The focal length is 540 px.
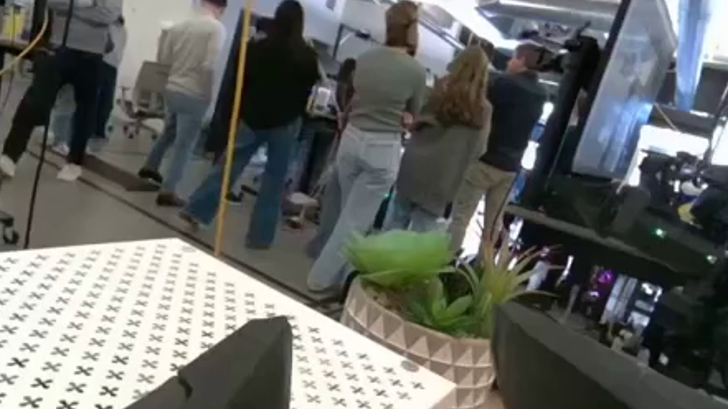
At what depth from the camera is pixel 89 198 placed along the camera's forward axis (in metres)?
3.251

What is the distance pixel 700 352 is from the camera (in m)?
0.665

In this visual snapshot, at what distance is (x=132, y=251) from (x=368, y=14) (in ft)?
14.778

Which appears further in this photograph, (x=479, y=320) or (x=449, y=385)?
(x=479, y=320)

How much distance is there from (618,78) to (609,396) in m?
1.338

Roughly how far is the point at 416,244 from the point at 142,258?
205 millimetres

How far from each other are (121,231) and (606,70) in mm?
2501

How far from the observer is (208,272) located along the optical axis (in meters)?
0.312

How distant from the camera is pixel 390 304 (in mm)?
400

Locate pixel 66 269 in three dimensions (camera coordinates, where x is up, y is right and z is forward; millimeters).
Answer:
(-34, -154, 267)

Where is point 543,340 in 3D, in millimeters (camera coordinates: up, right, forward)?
(-22, 29, 86)

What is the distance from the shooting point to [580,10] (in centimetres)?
427.7

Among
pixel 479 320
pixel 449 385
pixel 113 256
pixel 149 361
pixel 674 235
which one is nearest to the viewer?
pixel 149 361

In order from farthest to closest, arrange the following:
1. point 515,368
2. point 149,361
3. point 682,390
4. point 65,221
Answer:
point 65,221 → point 149,361 → point 515,368 → point 682,390

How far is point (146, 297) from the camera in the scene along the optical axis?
0.261 metres

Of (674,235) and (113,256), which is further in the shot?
(674,235)

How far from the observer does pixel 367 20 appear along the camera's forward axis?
14.856 ft

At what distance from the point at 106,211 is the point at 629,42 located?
282.9cm

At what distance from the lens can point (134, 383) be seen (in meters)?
0.191

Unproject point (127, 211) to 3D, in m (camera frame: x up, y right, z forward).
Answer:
(-0.046, -1.440, 3.180)

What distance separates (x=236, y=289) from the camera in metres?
0.302

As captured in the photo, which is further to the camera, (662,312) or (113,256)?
(662,312)

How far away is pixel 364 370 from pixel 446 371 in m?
0.149
